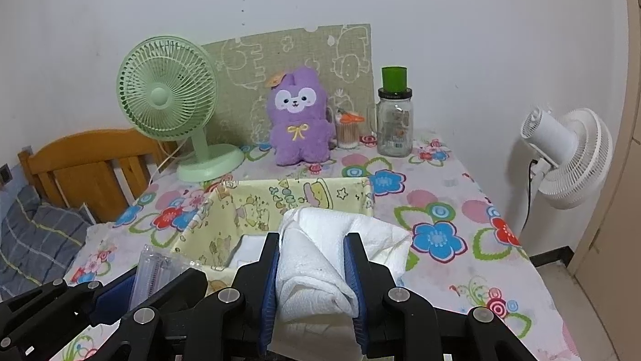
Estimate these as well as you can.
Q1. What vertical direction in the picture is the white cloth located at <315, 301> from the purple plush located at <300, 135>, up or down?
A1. down

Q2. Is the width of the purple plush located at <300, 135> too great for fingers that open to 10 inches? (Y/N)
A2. N

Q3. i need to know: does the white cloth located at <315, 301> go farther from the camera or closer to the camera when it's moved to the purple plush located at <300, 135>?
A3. farther

